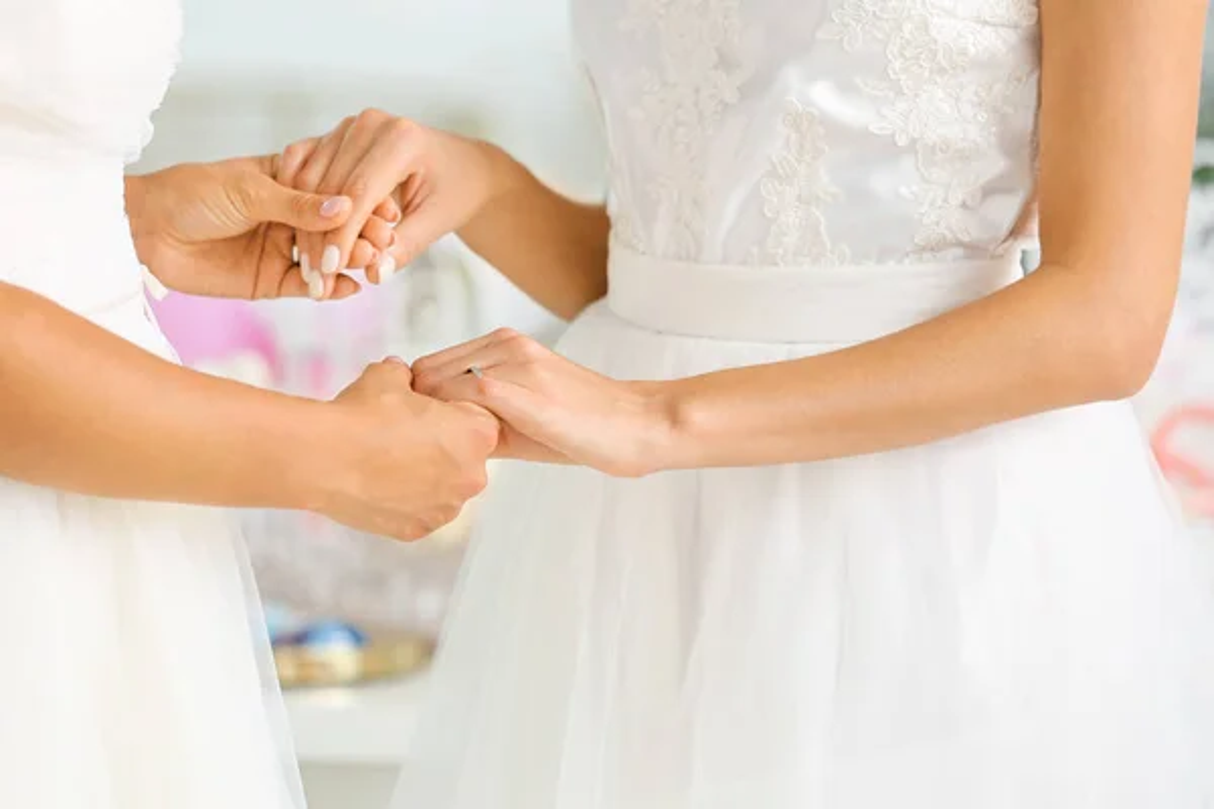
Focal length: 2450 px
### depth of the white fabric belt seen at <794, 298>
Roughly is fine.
The camera is 54 in from the white fabric belt seen at <794, 298>.

